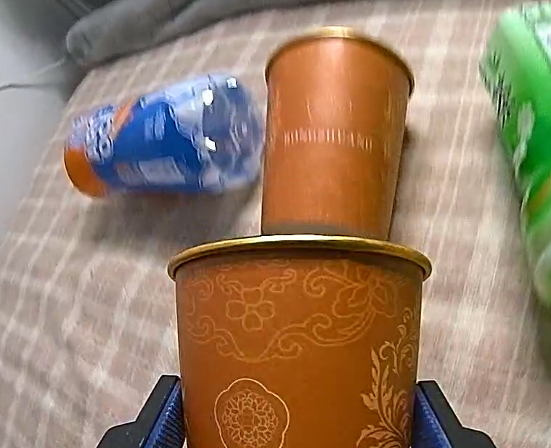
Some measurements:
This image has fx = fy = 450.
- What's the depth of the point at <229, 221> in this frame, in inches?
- approximately 10.0 inches
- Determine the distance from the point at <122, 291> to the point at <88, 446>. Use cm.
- approximately 10.0 centimeters
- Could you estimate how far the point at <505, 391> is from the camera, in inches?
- approximately 5.6 inches
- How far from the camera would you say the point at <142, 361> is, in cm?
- approximately 23.4 centimeters
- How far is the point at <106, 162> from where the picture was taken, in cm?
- approximately 25.4 centimeters
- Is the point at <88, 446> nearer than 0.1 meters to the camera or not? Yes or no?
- no
